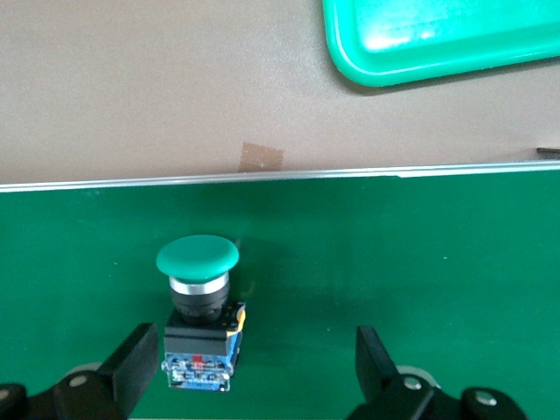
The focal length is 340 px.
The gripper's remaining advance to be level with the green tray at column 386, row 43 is seven centimetres.
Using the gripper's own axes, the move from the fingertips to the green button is three centimetres left, four centimetres up and zero centimetres forward.
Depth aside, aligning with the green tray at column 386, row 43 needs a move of eight centimetres right and sixteen centimetres up.
